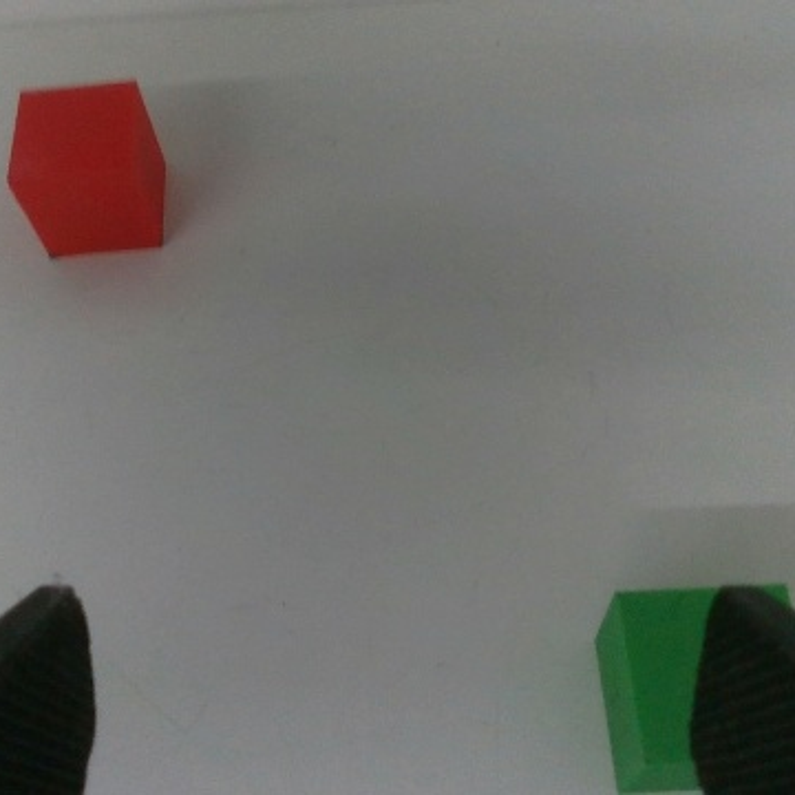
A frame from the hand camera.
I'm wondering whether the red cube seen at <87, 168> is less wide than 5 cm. Nope
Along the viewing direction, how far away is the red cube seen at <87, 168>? About 40.3 cm
